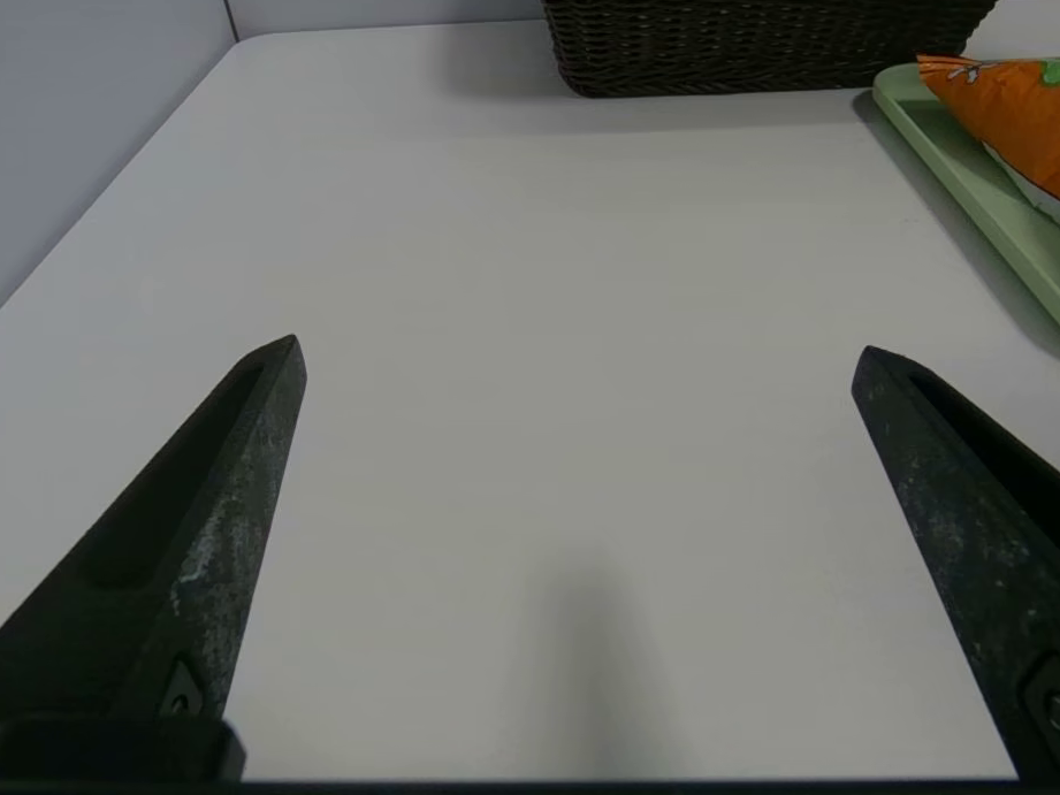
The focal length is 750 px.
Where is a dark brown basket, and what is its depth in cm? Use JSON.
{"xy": [662, 28], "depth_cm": 40.9}
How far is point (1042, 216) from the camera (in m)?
0.323
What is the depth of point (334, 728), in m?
0.180
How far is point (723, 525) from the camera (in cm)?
21.7
